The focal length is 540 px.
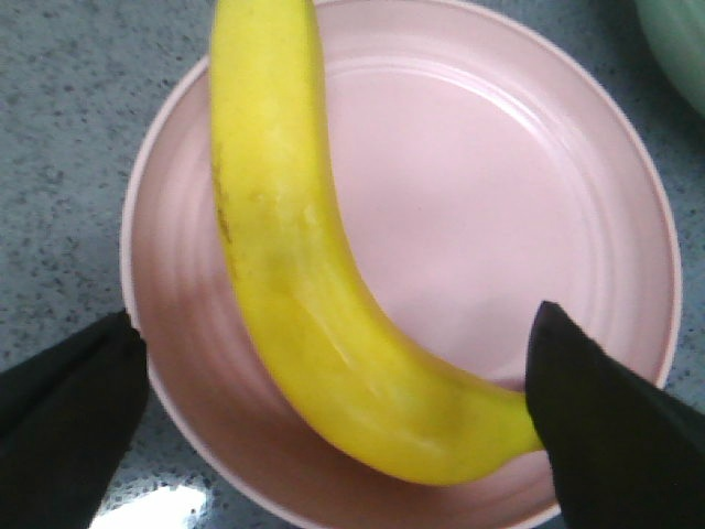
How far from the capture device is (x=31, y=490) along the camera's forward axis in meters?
0.068

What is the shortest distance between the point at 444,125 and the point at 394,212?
0.043 meters

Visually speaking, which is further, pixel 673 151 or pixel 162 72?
pixel 673 151

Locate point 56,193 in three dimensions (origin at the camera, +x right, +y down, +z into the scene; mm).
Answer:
(-109, -17, 200)

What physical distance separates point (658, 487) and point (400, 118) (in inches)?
6.81

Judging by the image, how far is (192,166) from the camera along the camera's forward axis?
0.185 metres

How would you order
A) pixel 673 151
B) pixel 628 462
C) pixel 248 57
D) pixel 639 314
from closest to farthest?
pixel 628 462
pixel 248 57
pixel 639 314
pixel 673 151

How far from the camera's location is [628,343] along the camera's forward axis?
207mm

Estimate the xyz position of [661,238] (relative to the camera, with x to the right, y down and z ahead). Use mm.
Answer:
(117, -1, 207)

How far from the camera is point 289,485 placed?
0.165 meters

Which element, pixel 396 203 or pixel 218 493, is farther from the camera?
pixel 396 203

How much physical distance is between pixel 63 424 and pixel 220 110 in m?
0.112

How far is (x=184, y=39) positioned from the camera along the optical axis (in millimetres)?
226

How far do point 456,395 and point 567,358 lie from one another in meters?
0.064

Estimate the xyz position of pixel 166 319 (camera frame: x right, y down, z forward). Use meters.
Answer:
(-0.060, 0.025, 0.174)

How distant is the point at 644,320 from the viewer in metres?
0.206

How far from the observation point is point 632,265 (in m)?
0.211

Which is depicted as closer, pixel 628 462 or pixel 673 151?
pixel 628 462

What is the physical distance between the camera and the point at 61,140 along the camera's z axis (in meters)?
0.206

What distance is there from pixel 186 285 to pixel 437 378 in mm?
89

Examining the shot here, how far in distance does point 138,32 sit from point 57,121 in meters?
0.049

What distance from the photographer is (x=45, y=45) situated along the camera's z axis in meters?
0.216

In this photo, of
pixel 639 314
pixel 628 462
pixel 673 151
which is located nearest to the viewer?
pixel 628 462
